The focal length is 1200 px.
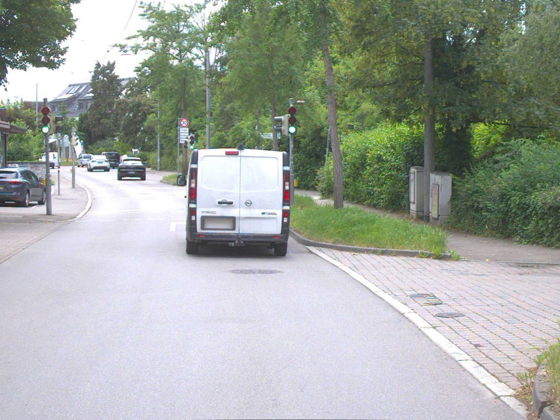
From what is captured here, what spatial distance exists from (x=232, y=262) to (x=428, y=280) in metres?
3.94

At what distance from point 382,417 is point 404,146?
98.0 ft

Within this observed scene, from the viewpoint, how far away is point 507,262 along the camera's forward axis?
20.9m

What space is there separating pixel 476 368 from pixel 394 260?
11102 mm

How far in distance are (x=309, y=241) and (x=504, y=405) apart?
17343 millimetres

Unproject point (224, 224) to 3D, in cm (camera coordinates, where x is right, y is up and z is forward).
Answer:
(-95, -25, 2066)

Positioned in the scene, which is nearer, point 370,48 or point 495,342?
point 495,342

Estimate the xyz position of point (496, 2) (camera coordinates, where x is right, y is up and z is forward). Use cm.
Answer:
(530, 502, 2924)

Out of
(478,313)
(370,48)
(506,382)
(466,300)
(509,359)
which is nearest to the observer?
(506,382)

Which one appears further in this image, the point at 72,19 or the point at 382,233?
the point at 72,19

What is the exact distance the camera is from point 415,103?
3191 cm

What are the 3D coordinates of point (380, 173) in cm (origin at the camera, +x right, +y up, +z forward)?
(321, 115, 3823)

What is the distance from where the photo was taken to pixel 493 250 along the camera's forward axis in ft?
74.7

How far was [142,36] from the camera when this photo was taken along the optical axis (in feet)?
261

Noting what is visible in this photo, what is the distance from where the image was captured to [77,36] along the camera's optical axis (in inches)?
1289

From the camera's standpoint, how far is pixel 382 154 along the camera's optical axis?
1527 inches

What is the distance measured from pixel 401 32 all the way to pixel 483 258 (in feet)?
35.0

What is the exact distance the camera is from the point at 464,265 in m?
19.8

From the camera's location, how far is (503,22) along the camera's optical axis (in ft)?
95.4

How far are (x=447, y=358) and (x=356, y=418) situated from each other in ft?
8.74

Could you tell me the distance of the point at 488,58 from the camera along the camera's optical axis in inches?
1140

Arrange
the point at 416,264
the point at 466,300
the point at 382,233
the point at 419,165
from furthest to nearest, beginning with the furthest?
1. the point at 419,165
2. the point at 382,233
3. the point at 416,264
4. the point at 466,300

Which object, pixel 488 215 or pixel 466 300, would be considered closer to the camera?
pixel 466 300
